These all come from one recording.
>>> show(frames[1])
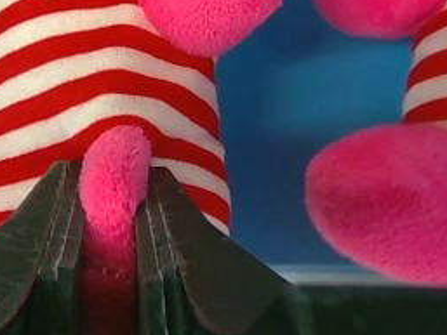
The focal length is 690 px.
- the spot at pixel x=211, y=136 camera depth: 156 mm
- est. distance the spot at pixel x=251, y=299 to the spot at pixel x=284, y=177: 153 mm
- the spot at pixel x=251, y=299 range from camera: 78 mm
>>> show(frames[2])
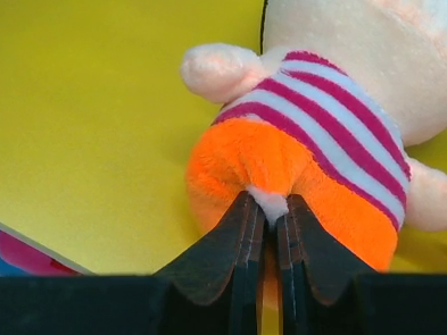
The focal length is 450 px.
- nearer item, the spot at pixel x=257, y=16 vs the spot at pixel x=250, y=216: The spot at pixel x=250, y=216
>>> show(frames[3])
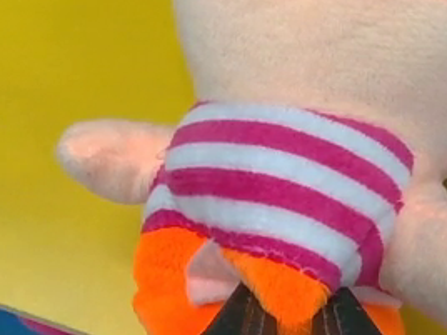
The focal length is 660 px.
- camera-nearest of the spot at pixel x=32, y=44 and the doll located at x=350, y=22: The doll located at x=350, y=22
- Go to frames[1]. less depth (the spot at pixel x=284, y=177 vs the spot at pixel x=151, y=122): The spot at pixel x=151, y=122
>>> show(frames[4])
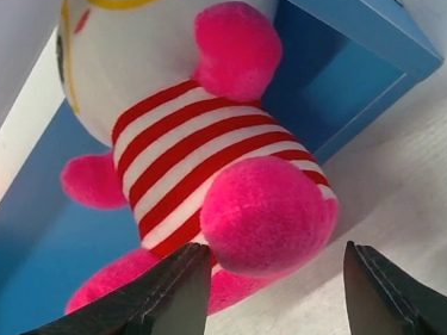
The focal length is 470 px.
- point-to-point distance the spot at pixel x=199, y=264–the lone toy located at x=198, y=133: 55 mm
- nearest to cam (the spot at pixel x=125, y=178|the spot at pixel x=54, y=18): The spot at pixel x=125, y=178
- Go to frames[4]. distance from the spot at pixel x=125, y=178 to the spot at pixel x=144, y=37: 55 mm
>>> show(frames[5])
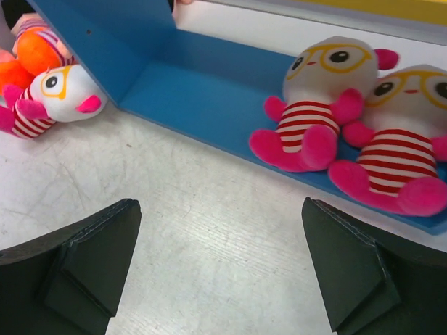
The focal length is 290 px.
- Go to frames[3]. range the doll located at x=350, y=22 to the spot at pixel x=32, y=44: 164 mm
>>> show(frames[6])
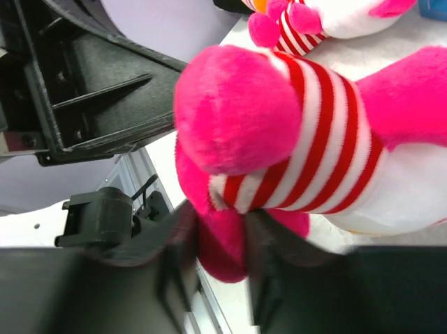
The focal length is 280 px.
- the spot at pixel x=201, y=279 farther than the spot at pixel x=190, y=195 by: 242 mm
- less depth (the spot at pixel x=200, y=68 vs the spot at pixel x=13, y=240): The spot at pixel x=200, y=68
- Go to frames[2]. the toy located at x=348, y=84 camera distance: 149 mm
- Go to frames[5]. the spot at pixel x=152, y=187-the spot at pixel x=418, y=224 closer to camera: The spot at pixel x=418, y=224
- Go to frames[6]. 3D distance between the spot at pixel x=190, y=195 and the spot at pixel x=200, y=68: 57 mm
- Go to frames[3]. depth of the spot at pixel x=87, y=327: 221 mm
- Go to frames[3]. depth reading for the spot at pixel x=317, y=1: 138 mm
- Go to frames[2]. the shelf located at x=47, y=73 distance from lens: 212 mm
